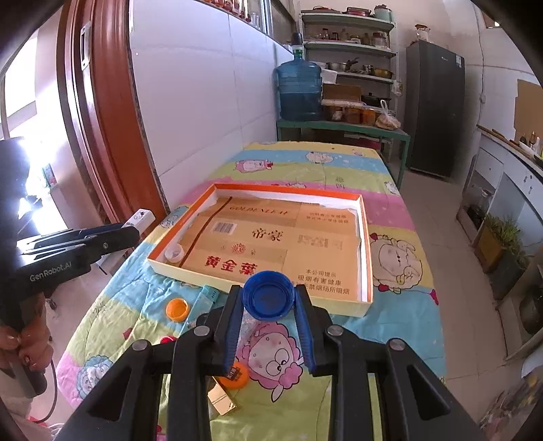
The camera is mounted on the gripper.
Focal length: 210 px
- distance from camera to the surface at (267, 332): 8.2 in
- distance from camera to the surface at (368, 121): 39.9 in
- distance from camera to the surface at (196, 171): 20.3 in
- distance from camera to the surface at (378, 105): 65.0 in
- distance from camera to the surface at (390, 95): 62.0 in
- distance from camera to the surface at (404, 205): 15.1 in
